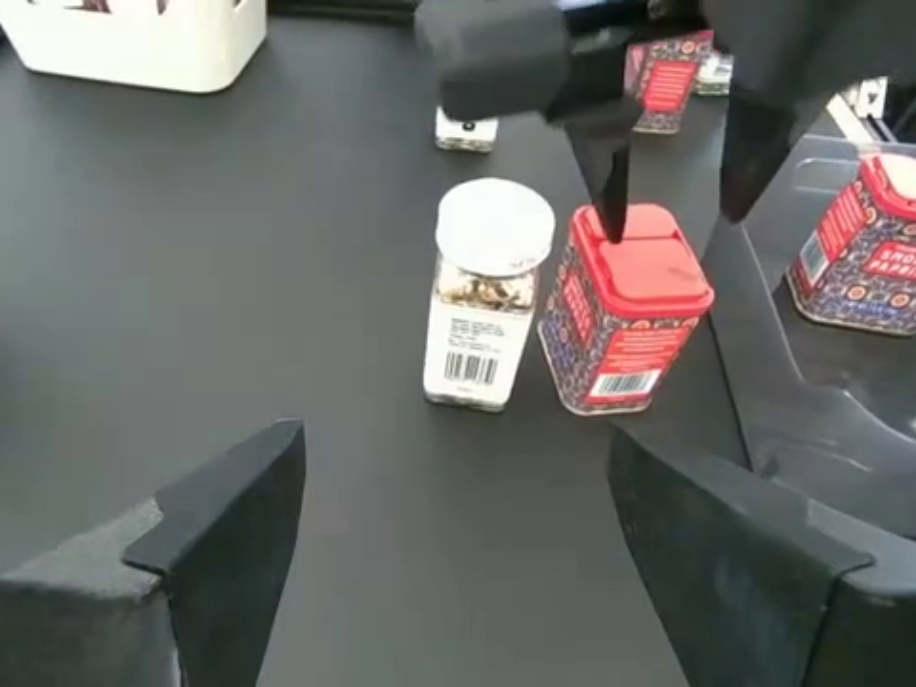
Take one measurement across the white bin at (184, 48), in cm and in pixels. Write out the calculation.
Physical size ≈ 18.7 cm
Opposite edges: (14, 46), (258, 46)
Size in pixels = 258 − 14 = 244 px
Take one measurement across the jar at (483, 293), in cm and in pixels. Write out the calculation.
Physical size ≈ 4.1 cm
Opposite edges: (434, 285), (535, 302)
Size in pixels = √((535 − 434)² + (302 − 285)²) = 102 px
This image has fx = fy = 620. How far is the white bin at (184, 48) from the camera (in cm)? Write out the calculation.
Depth = focal length × physical size / size in pixels = 620 × 18.7 / 244 = 47.5 cm
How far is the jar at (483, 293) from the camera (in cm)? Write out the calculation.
Depth = focal length × physical size / size in pixels = 620 × 4.1 / 102 = 24.9 cm
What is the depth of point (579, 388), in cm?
29.6
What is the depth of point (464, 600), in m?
0.25
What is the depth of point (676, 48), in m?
0.42
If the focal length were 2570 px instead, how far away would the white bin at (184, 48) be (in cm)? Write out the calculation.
Depth = focal length × physical size / size in pixels = 2570 × 18.7 / 244 = 197.0 cm
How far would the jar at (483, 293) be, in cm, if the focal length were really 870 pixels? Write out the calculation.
Depth = focal length × physical size / size in pixels = 870 × 4.1 / 102 = 35.0 cm
